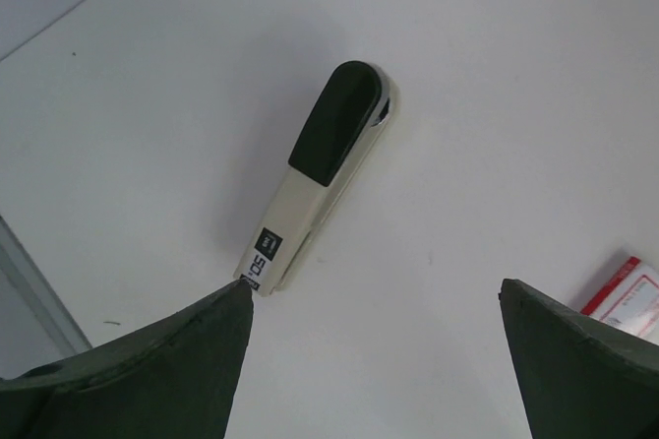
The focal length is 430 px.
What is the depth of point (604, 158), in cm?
26.2
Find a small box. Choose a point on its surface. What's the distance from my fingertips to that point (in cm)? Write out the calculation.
Where the fingertips would meet: pixel (376, 289), depth ≈ 14.9 cm
Small box: pixel (637, 295), depth ≈ 26.2 cm
Ahead = object depth - fingertip depth = 26.2 - 14.9 = 11.3 cm
Right of the fingertips ≈ 16.1 cm
Down from the fingertips ≈ 1.7 cm
Total distance = √(ahead² + right² + down²) = √(11.3² + 16.1² + 1.7²) = 19.7 cm
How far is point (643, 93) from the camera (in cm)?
25.5
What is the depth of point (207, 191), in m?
0.278
